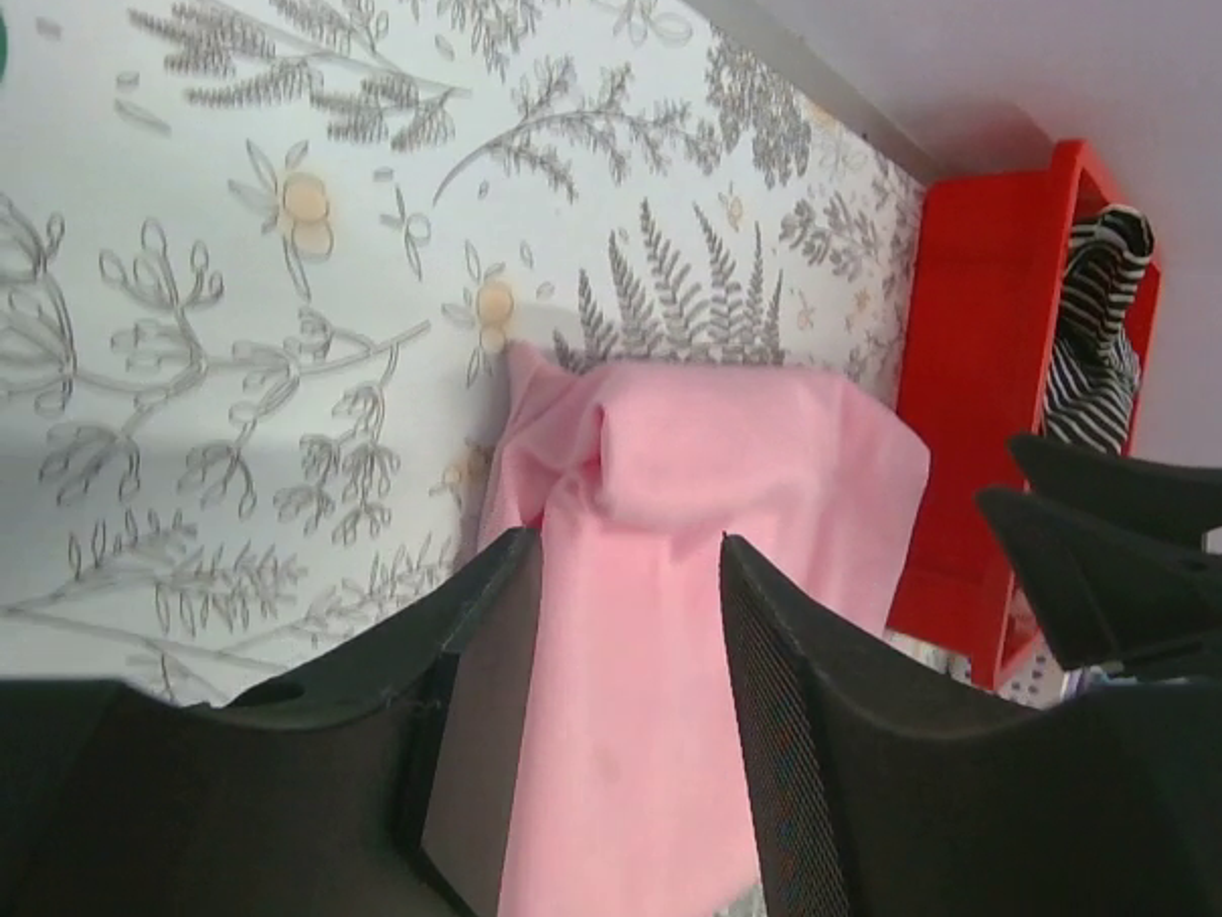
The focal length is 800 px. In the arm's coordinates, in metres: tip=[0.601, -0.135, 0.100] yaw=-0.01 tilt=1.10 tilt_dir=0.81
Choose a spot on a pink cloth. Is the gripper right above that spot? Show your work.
Pink cloth: pixel (636, 462)
Where the gripper would land: (378, 495)
Gap right in the picture: about 0.050 m
Gap up in the picture: about 0.006 m
Picture right, in the arm's axes = (cos(yaw), sin(yaw)) = (cos(-0.01), sin(-0.01)) = (1.000, -0.010)
Picture up, in the arm's axes = (-sin(yaw), cos(yaw)) = (0.010, 1.000)
Move = gap right * picture right + gap up * picture up = 0.050 * (1.000, -0.010) + 0.006 * (0.010, 1.000) = (0.050, 0.005) m
Target = tip + move = (0.601, -0.135) + (0.050, 0.005) = (0.651, -0.130) m
Distance to move = sqrt(0.050^2 + 0.005^2) = 0.050 m
Lined up (within 0.02 m)? 0.050 >= 0.02, so no
